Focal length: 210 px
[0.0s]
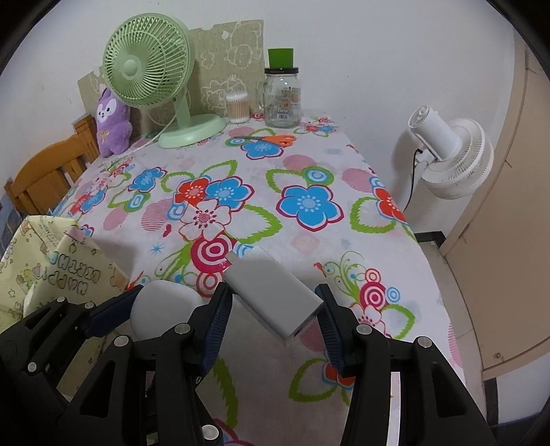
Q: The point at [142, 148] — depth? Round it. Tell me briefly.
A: Estimated at 43 cm.
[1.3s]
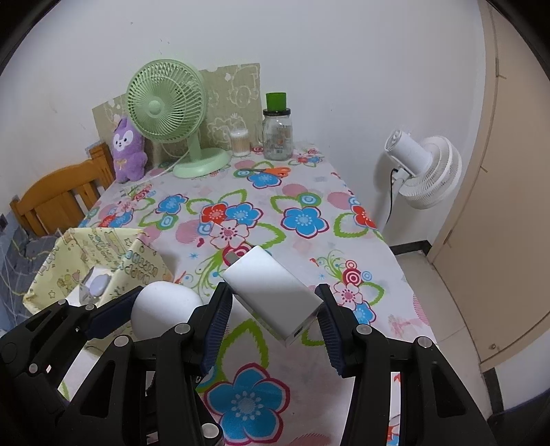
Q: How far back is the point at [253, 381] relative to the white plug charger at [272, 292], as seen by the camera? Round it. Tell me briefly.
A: Roughly 9 cm farther from the camera.
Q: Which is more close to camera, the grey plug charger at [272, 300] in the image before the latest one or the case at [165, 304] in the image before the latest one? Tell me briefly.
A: The grey plug charger is in front.
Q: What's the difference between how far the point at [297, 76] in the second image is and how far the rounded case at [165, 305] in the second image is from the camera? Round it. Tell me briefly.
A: Depth difference is 39 cm.
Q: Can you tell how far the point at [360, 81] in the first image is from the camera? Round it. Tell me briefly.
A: Its depth is about 44 cm.
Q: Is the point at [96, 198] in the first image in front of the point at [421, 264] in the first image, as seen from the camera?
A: No.
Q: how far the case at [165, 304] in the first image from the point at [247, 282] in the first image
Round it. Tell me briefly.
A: Best guess: 6 cm.
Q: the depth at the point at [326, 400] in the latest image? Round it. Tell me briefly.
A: The depth is 16 cm.
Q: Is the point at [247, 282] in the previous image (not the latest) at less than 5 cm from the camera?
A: No.
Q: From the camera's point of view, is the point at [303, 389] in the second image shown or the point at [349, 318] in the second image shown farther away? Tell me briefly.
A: Farther: the point at [303, 389] in the second image shown
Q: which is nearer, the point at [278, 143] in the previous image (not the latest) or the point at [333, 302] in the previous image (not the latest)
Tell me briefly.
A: The point at [333, 302] in the previous image (not the latest) is nearer the lens.
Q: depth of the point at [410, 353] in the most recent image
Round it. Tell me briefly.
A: It's about 6 cm away.
